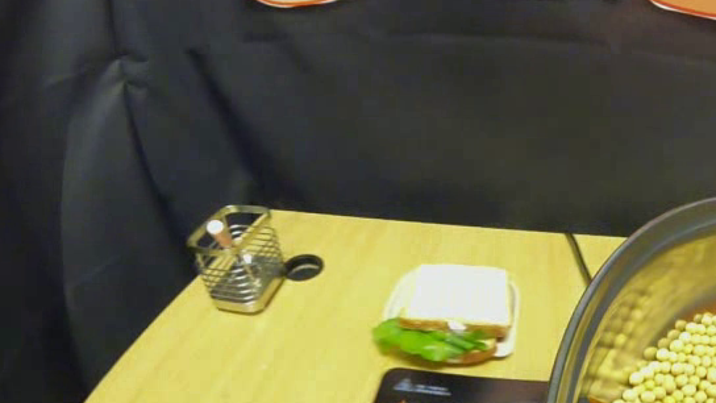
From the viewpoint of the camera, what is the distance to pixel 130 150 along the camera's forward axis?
687 millimetres

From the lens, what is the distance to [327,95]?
24.00 inches

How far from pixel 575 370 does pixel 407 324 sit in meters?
0.29

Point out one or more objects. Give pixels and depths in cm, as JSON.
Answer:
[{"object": "table", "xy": [249, 385], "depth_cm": 37.1}, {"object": "cooktop", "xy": [458, 390], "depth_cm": 30.7}]

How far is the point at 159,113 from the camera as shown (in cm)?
69.1

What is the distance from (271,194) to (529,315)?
0.52m

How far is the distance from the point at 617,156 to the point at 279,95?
51.4 centimetres

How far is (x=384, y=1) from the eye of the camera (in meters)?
0.50

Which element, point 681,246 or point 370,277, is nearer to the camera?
point 681,246

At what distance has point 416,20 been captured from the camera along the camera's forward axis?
50.1 cm

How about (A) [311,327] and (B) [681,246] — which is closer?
(B) [681,246]

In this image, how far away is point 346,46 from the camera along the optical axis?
55.6 cm

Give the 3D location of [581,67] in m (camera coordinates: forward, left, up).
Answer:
(0.444, -0.264, 0.195)

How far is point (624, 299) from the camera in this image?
0.14 m

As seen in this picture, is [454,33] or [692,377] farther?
[454,33]

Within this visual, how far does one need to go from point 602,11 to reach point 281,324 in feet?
1.85

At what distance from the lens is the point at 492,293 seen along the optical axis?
0.40m

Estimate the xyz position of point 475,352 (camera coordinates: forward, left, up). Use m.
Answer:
(0.353, -0.102, -0.158)
